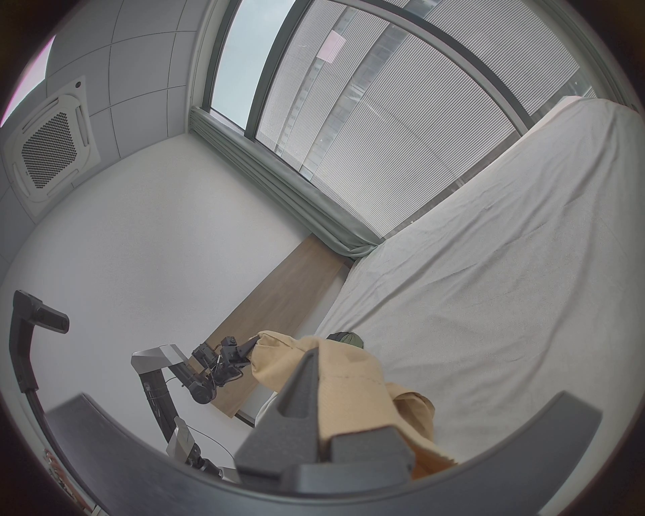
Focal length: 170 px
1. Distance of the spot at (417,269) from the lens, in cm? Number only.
65.4
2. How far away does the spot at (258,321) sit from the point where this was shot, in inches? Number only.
40.0
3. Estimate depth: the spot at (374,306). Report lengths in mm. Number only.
714
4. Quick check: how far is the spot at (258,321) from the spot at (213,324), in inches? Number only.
11.1
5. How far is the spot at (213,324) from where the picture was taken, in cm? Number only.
91.5
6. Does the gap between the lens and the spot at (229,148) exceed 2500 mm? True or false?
false
